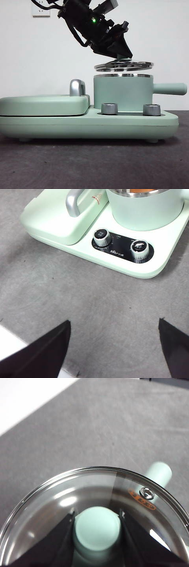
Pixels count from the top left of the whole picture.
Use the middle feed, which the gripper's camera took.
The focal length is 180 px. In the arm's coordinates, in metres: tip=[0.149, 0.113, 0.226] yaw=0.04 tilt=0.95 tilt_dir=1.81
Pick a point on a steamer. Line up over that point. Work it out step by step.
Steamer: pixel (146, 208)
Where the gripper would land: (146, 366)
Error right in the image: about 0.032 m
Error up in the image: about 0.240 m
Image right, in the arm's axes = (cos(yaw), sin(yaw)) = (cos(0.04), sin(0.04)) = (0.999, 0.040)
Image up, in the arm's axes = (-sin(yaw), cos(yaw)) = (-0.040, 0.999)
Move = error right * image right + error up * image up = 0.032 * (0.999, 0.040) + 0.240 * (-0.040, 0.999) = (0.022, 0.241) m
New position = tip + move = (0.149, 0.113) + (0.022, 0.241) = (0.171, 0.354) m
Length of the move = sqrt(0.022^2 + 0.241^2) = 0.242 m
Lined up before the move (within 0.02 m)? 0.242 >= 0.02, so no
